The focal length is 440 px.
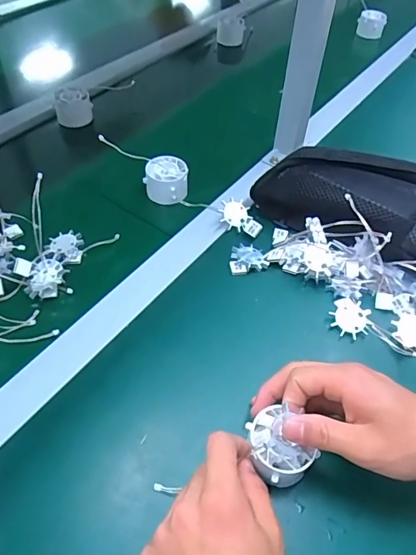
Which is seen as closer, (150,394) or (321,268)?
(150,394)

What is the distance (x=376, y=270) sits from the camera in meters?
0.446

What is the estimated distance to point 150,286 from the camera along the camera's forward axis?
448mm

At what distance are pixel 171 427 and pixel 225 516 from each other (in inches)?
4.65

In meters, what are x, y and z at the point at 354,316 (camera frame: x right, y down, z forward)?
(0.143, 0.038, 0.427)

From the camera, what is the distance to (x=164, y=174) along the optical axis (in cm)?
51.7

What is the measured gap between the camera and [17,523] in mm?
309

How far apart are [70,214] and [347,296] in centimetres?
31.4

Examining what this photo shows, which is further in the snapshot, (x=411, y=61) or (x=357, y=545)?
(x=411, y=61)

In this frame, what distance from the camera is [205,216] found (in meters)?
0.506

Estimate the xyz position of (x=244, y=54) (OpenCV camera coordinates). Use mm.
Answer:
(71, -438, 862)

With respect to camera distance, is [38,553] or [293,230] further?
[293,230]

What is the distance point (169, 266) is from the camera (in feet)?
1.527

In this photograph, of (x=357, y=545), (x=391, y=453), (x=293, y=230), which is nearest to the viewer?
(x=391, y=453)

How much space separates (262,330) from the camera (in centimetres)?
43.3

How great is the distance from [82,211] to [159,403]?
24.6cm

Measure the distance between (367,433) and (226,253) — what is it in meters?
0.238

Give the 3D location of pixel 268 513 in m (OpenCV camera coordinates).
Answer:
(0.039, 0.153, 0.285)

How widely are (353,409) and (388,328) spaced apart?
0.154 m

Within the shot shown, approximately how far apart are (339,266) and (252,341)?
120 mm

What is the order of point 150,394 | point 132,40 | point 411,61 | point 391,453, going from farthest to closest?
1. point 132,40
2. point 411,61
3. point 150,394
4. point 391,453

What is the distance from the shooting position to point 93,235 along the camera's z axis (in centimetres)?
48.8

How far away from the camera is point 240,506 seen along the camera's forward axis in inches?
10.33
